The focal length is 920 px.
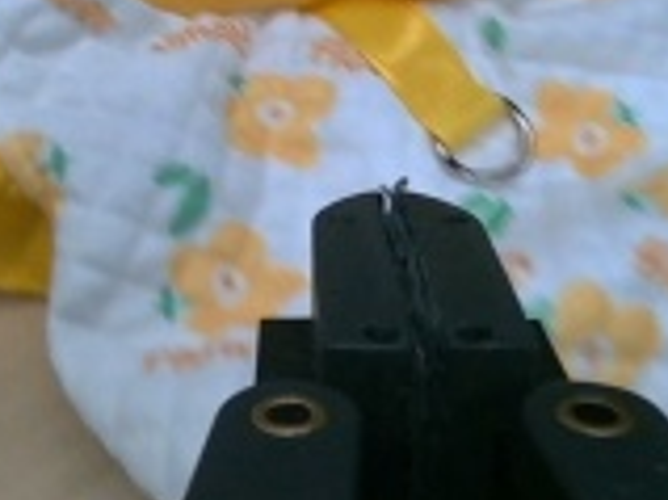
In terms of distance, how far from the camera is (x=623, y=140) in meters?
0.22

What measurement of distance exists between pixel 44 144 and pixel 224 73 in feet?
0.15

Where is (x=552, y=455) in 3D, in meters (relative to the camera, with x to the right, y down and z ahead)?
(0.016, 0.015, 0.066)

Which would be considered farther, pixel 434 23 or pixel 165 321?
pixel 434 23

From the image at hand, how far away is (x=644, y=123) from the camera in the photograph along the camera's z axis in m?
0.22

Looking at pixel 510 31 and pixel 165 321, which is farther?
pixel 510 31

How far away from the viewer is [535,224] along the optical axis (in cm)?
19.4

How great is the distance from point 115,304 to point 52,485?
3.8 cm

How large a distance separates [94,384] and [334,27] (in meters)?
0.10

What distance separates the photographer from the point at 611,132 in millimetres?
221

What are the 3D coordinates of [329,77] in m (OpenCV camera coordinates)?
(-0.001, -0.040, 0.211)

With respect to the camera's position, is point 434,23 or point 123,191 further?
point 434,23

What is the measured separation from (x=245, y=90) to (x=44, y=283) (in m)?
0.06

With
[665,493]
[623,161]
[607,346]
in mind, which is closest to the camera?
[665,493]

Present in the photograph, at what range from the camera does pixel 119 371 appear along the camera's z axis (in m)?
0.17

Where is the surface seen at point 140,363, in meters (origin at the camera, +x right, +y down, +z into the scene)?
(-0.035, 0.021, 0.166)

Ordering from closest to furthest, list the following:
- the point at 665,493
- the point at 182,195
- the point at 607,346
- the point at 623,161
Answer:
1. the point at 665,493
2. the point at 607,346
3. the point at 182,195
4. the point at 623,161

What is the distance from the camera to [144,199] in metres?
0.18

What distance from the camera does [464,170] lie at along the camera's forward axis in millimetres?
208

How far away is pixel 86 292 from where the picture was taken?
0.568 ft

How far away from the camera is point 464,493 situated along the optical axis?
78mm

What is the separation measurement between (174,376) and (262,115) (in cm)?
6.9
